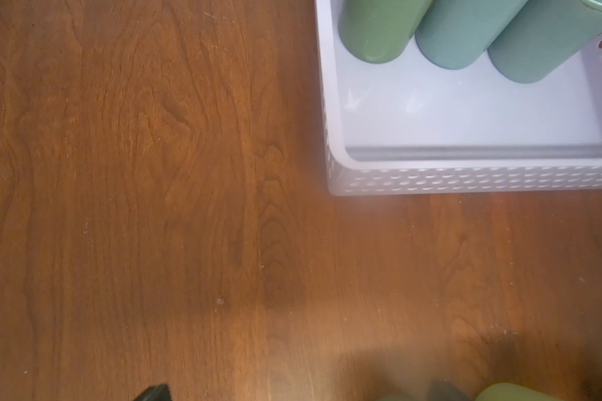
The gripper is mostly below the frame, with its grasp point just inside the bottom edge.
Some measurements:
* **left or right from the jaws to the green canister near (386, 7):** Right
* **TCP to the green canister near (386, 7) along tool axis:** 0.23m
